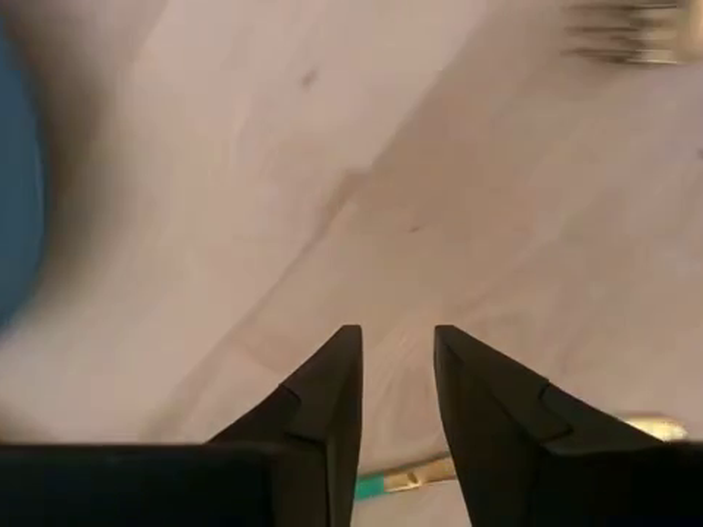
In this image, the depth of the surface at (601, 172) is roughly 182 millimetres.
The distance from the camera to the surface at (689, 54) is 169 millimetres.
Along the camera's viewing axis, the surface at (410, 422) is 216 millimetres out.
